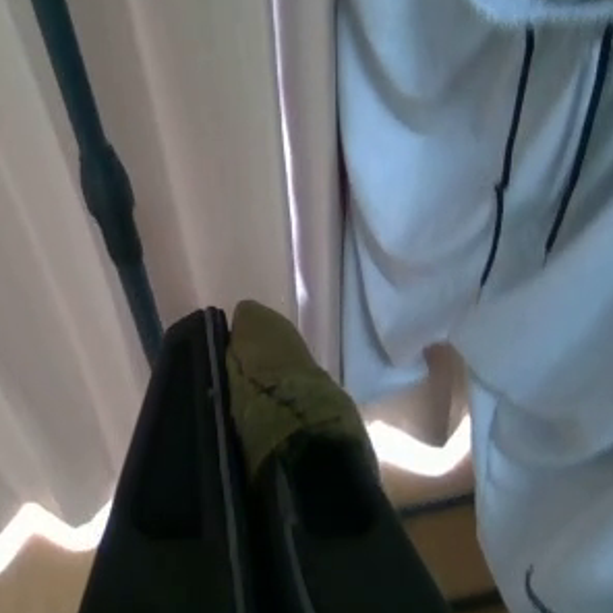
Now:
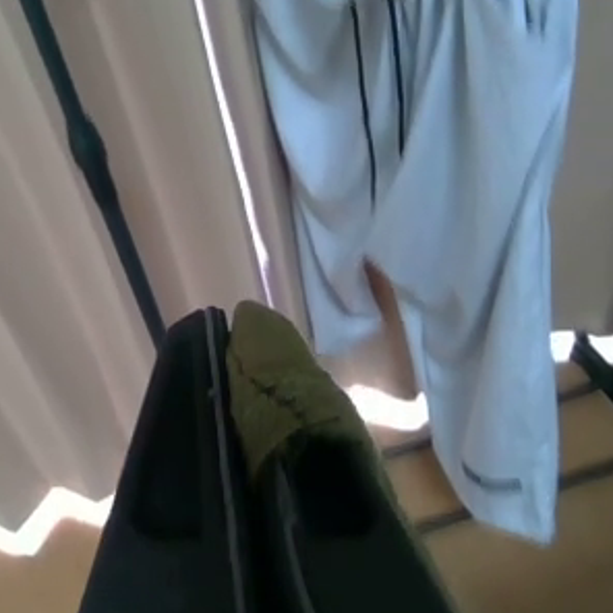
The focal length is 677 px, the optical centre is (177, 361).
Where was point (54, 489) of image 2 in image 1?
[27, 505]
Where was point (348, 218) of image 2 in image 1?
[428, 281]
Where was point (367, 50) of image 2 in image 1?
[534, 96]
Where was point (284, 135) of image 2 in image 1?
[354, 164]
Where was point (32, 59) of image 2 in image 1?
[33, 41]
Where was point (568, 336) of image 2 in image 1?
out of view
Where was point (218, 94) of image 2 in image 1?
[279, 103]
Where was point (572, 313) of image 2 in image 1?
out of view
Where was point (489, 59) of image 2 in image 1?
out of view
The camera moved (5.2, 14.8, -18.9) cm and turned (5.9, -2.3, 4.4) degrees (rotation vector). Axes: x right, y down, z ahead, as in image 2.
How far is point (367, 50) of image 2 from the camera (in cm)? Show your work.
Match in image 1: (534, 96)
Lens distortion: small
With the camera's turn undone = (534, 96) rotated by (-5.9, 2.3, -4.4) degrees = (537, 142)
Shift in x = 537 - 367 = 170 px
Pixels from centre = 537 - 177 = 360 px
Depth = (focal length * move right - pixels from centre * move ahead) / shift = (677 * 5.2 - 360 * (-18.9)) / 170 = (3520.4 - (-6804)) / 170 = 10324.4 / 170 = 60.7 cm
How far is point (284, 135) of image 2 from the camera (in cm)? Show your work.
Match in image 1: (354, 164)
Lens distortion: small
With the camera's turn undone = (354, 164) rotated by (-5.9, 2.3, -4.4) degrees = (366, 222)
Shift in y = 222 - 135 = 87 px
Pixels from centre = 222 - 361 = -139 px
Depth = (focal length * move down - pixels from centre * move ahead) / shift = (677 * 14.8 - (-139) * (-18.9)) / 87 = (10019.6 - 2627.1) / 87 = 7392.5 / 87 = 85.0 cm
